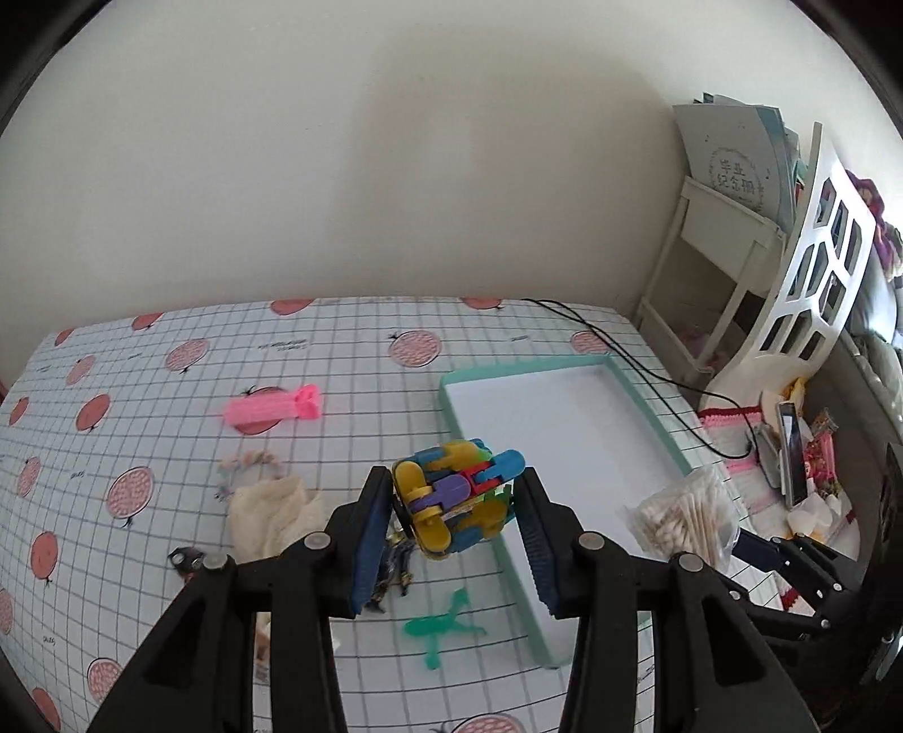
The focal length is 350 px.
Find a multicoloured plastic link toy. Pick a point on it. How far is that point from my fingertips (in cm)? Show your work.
Where the fingertips would meet: pixel (449, 477), depth ≈ 13.1 cm
Multicoloured plastic link toy: pixel (452, 492), depth ≈ 10.2 cm
Forward = object depth − fingertip depth = 10.2 − 13.1 = -2.9 cm
Right of the fingertips ≈ 0.1 cm
Down from the fingertips ≈ -0.3 cm
Straight-line distance = √(forward² + right² + down²) = √((-2.9)² + 0.1² + (-0.3)²) = 2.9 cm
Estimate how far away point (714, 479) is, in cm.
16.8
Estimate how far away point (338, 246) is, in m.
0.489
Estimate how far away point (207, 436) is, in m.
0.299
